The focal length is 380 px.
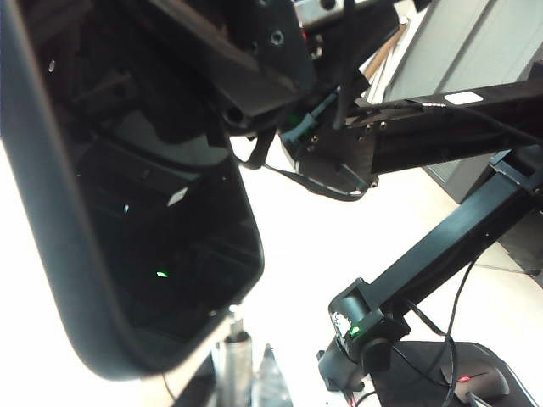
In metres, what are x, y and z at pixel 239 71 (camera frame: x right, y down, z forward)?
(-0.014, -0.047, 0.138)

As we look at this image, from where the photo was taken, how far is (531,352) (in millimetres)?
2333

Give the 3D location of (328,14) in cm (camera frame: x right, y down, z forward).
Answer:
(2.3, -8.6, 17.5)

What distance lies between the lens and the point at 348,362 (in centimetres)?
47.2

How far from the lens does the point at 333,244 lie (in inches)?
83.13

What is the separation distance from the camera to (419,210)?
10.161 feet

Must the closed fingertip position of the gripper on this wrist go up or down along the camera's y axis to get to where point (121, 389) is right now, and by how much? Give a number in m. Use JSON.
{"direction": "down", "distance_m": 0.153}

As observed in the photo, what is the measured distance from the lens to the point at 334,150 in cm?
31.0

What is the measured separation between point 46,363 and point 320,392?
0.314m

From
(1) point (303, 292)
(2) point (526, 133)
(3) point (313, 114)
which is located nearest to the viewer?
(3) point (313, 114)

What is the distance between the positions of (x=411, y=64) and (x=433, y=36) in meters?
0.304

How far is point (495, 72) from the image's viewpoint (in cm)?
317.9

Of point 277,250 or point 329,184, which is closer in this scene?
point 329,184

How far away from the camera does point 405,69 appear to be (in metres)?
3.860

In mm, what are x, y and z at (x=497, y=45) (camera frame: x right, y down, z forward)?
(1791, -1304, 3164)

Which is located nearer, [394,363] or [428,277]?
[428,277]

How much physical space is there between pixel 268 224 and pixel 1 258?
1.606m

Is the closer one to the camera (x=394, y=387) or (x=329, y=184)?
(x=329, y=184)

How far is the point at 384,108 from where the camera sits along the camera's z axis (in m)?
0.336

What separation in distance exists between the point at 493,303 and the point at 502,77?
1.811 meters

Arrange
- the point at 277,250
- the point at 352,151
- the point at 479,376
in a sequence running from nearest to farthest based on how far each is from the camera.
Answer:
the point at 352,151 < the point at 479,376 < the point at 277,250

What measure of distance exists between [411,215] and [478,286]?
676 mm

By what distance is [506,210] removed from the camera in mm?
403

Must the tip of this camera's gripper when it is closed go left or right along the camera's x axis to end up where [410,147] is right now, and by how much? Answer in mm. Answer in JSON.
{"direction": "right", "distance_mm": 127}

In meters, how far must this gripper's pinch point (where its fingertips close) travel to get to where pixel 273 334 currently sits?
0.468

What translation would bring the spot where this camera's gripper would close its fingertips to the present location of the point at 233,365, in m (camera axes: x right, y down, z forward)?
(-0.001, -0.002, -0.009)

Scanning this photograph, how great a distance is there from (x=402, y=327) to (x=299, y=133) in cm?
26.9
